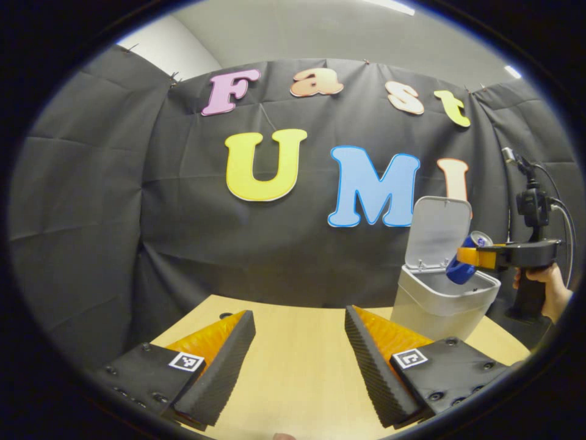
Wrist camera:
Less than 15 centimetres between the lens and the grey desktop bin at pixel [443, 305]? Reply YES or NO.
NO.
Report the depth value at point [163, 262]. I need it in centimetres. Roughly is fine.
85 centimetres.
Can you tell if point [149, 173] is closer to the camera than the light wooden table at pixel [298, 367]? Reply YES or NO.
NO.
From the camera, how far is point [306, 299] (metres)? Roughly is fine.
0.80 metres.
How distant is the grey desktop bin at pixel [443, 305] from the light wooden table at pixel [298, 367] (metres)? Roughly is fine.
0.41 metres.
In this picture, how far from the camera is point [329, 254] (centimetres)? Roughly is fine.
78 centimetres.
